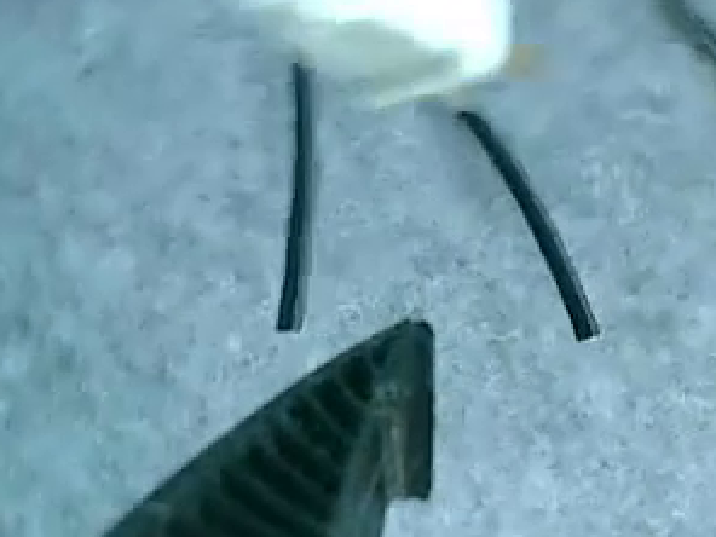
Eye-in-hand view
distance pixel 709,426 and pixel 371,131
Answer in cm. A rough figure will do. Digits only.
11
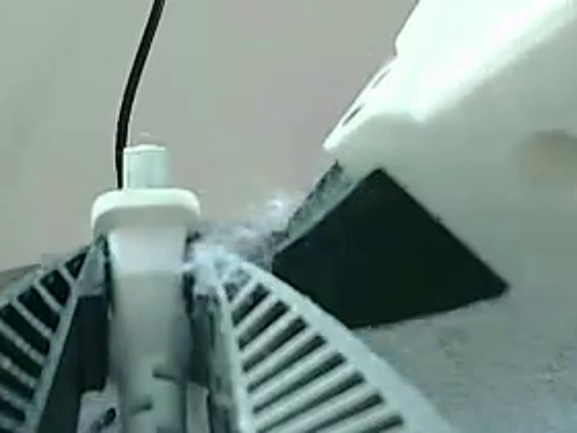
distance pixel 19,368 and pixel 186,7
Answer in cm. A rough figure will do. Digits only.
43
